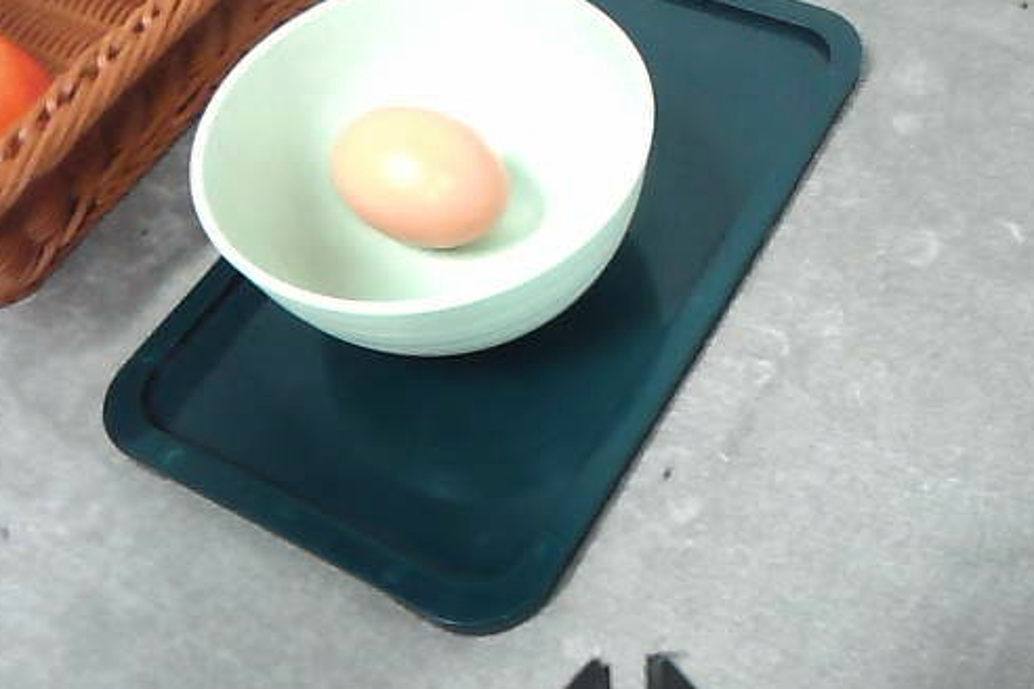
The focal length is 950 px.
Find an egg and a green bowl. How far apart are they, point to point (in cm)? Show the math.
Egg: pixel (419, 175), depth ≈ 28.7 cm
Green bowl: pixel (507, 53), depth ≈ 30.8 cm
Offset across the image ≈ 5.2 cm
Depth offset = 30.8 - 28.7 = 2.1 cm
Distance = √(offset across the image² + depth offset²) = √(5.2² + 2.1²) = 5.6 cm
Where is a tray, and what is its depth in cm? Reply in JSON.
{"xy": [450, 479], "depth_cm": 28.8}
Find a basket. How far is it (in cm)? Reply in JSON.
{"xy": [137, 38], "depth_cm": 29.9}
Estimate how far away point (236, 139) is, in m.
0.276
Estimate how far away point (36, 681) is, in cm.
27.1
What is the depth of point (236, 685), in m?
0.267
